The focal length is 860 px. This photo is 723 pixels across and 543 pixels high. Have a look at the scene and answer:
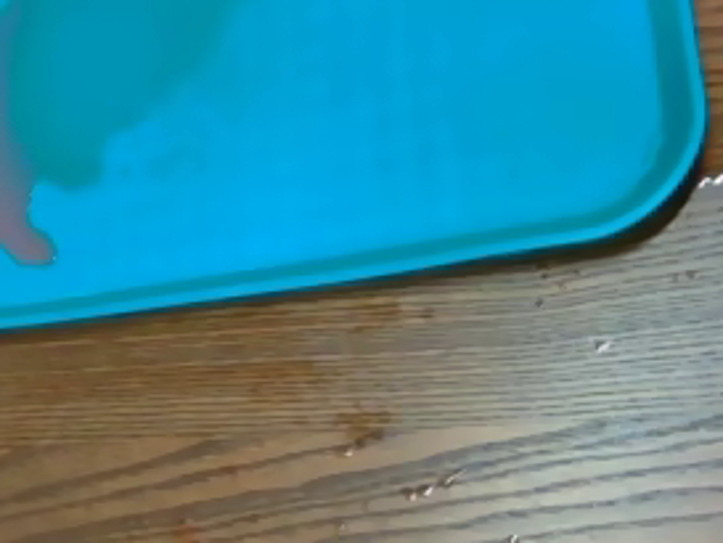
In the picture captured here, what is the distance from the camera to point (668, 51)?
0.332 metres

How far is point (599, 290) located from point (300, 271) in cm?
12.1

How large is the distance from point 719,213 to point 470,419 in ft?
0.381

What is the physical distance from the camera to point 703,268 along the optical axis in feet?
1.026

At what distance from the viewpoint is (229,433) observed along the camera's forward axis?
14.06 inches

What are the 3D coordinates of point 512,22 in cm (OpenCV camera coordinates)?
(6.2, -10.2, 36.5)

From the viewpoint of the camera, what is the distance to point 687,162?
307 mm

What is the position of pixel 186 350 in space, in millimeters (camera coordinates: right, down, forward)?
(-78, 35, 376)

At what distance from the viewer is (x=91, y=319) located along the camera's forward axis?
38.9 cm

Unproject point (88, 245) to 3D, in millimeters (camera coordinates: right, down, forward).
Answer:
(-132, -13, 408)

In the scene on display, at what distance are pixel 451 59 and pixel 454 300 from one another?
0.104m

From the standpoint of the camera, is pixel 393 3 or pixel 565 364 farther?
pixel 393 3

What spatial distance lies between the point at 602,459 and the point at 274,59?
22.8 centimetres

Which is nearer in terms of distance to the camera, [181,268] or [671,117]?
[671,117]

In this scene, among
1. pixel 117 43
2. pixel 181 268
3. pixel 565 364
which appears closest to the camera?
pixel 565 364

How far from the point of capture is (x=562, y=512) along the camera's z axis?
30.3 centimetres

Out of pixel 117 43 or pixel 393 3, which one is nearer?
pixel 393 3

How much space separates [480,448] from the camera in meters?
0.320

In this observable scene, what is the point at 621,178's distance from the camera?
330mm

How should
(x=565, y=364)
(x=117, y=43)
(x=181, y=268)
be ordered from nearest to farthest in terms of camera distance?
(x=565, y=364) < (x=181, y=268) < (x=117, y=43)

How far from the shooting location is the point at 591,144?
33.8cm

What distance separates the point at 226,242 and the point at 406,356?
100mm

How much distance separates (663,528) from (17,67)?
0.389 m
